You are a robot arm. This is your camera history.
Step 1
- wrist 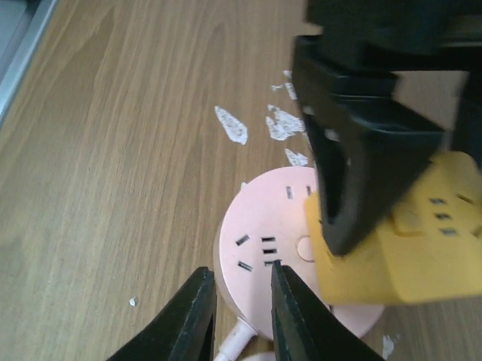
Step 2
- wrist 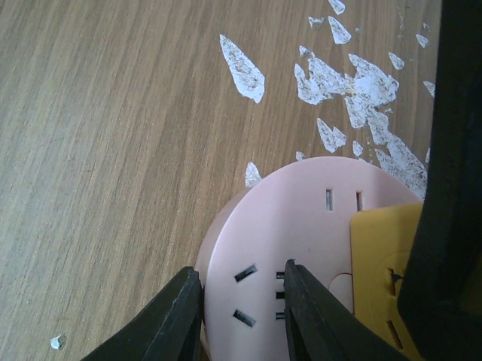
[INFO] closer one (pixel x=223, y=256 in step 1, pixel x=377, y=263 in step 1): pixel x=377, y=263 in step 1
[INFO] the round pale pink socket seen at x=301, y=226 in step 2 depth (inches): 3.9
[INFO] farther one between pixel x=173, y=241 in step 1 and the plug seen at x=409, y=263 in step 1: pixel x=173, y=241 in step 1
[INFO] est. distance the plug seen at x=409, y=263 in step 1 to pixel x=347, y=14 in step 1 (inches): 3.3
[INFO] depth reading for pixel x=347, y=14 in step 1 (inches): 3.0
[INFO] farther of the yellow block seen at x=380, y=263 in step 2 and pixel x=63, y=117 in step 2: pixel x=63, y=117 in step 2
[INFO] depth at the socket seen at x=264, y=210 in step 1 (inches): 6.5
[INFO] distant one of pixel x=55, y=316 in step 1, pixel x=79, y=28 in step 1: pixel x=79, y=28 in step 1
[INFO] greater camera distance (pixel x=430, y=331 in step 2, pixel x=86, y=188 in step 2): pixel x=86, y=188 in step 2
